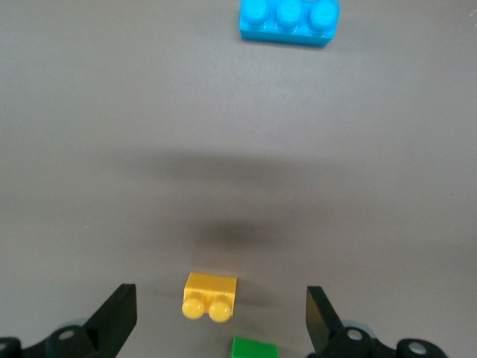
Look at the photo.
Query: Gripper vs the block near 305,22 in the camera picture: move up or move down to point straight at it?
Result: up
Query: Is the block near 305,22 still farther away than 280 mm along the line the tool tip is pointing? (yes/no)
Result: no
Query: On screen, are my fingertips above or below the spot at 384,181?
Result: below
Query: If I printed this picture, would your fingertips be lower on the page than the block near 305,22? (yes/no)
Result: yes
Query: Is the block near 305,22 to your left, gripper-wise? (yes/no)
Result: no
